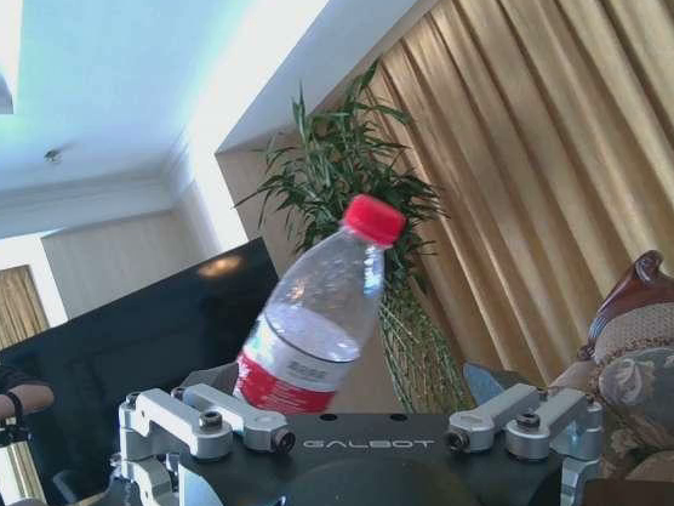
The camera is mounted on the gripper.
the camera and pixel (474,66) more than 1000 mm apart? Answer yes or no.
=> Yes.
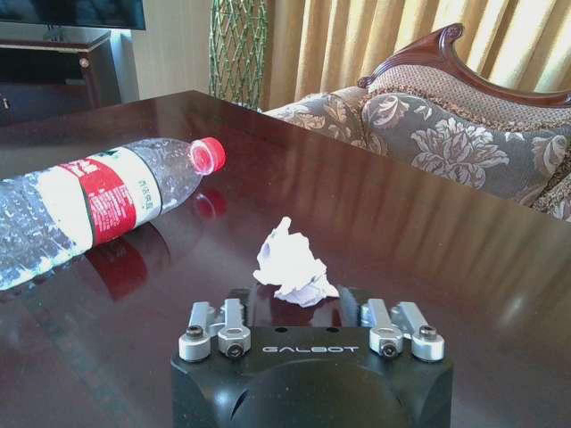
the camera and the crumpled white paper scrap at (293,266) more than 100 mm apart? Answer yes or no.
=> Yes.
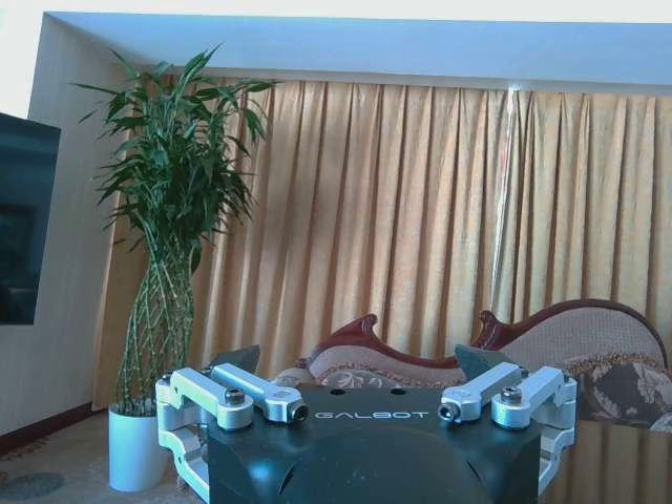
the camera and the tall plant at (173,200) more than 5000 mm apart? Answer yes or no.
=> No.
